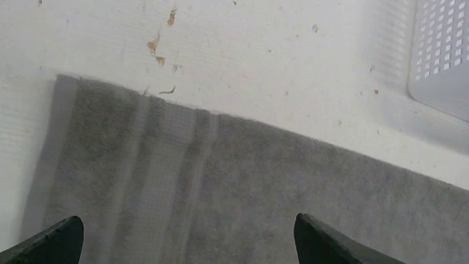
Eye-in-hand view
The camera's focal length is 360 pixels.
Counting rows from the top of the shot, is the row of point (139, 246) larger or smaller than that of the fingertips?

larger

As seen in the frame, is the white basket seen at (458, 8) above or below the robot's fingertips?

above

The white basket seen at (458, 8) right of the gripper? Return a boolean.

true

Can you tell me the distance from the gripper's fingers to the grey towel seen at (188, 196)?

17.4 cm

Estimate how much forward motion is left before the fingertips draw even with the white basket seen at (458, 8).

28.5 cm

